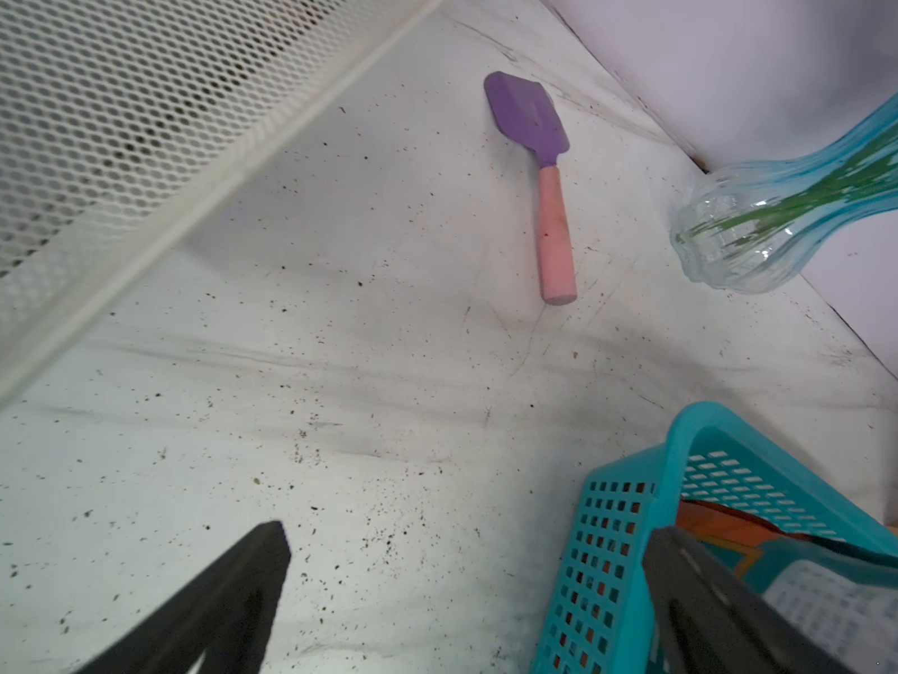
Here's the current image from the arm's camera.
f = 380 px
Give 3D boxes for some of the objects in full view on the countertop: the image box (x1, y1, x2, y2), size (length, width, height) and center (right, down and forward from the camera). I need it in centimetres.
1. purple spatula: [484, 72, 577, 305], [20.0, 5.7, 2.7], [7.8, -12.2, 31.1] cm

